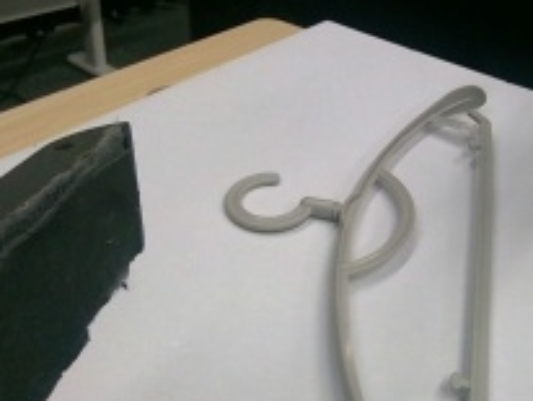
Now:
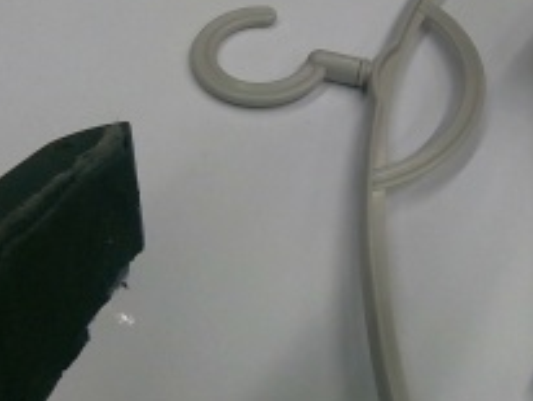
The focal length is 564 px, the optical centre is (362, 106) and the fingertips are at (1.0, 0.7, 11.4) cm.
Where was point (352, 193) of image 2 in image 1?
[327, 280]
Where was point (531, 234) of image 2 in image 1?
[444, 305]
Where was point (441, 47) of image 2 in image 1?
[388, 197]
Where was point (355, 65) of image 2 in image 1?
[331, 206]
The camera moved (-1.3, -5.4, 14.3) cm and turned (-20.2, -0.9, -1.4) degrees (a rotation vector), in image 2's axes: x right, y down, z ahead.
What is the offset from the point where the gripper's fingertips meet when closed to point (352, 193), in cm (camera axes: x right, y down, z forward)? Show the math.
Match in image 1: (327, 280)
Lens distortion: small
Without the rotation = (327, 280) rotated by (20.2, 0.9, 1.4) degrees = (336, 75)
Shift in y = 75 − 193 = -118 px
Pixels from centre = 75 − 106 = -31 px
Depth = (focal length × move down − pixels from centre × move ahead) ÷ shift = (564 × (-5.4) − (-31) × 14.3) ÷ (-118) = (-3045.6 − (-443.3)) ÷ (-118) = -2602.3 ÷ (-118) = 22.1 cm
Right of the camera = (x − centre x) × depth ÷ focal length = (352 − 362) × 22.1 ÷ 564 = -0.4 cm
Down from the camera = (y − centre y) × depth ÷ focal length = (193 − 106) × 22.1 ÷ 564 = 3.4 cm
From the fingertips = (right, down, depth) − fingertips = (-0.4, 3.4, 22.1) − (1.0, 0.7, 11.4) = (-1.4, 2.7, 10.7) cm
Would closing now pinch that exact spot? no
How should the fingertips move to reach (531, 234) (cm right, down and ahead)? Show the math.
Match in image 1: (444, 305)
Lens distortion: small
Without the rotation = (444, 305) rotated by (20.2, 0.9, 1.4) degrees = (446, 101)
Shift in y = 101 − 234 = -133 px
Pixels from centre = 101 − 106 = -5 px
Depth = (focal length × move down − pixels from centre × move ahead) ÷ shift = (564 × (-5.4) − (-5) × 14.3) ÷ (-133) = (-3045.6 − (-71.5)) ÷ (-133) = -2974.1 ÷ (-133) = 22.4 cm
Right of the camera = (x − centre x) × depth ÷ focal length = (531 − 362) × 22.4 ÷ 564 = 6.7 cm
Down from the camera = (y − centre y) × depth ÷ focal length = (234 − 106) × 22.4 ÷ 564 = 5.1 cm
From the fingertips = (right, down, depth) − fingertips = (6.7, 5.1, 22.4) − (1.0, 0.7, 11.4) = (5.7, 4.4, 11.0) cm
Would closing now pinch that exact spot? no
